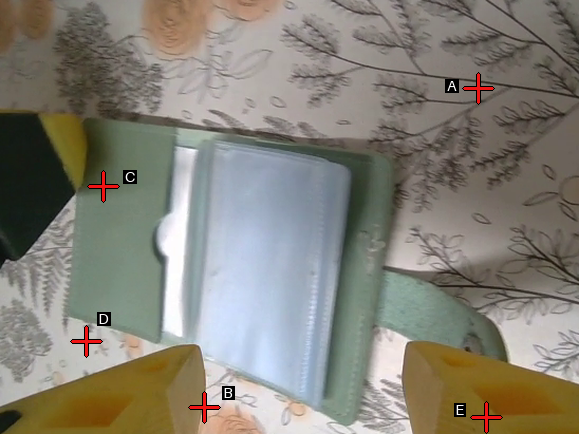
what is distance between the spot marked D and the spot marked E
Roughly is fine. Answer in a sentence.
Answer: It's about 24 cm.
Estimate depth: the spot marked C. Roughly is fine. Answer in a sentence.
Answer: It's about 22 cm away.
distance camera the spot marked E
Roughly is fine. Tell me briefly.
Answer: Roughly 6 cm.
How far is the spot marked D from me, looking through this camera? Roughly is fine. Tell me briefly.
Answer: Looks like 24 cm.
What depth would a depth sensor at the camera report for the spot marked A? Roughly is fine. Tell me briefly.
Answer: 13 cm, roughly.
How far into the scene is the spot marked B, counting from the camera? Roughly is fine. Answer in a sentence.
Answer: That's 20 cm.
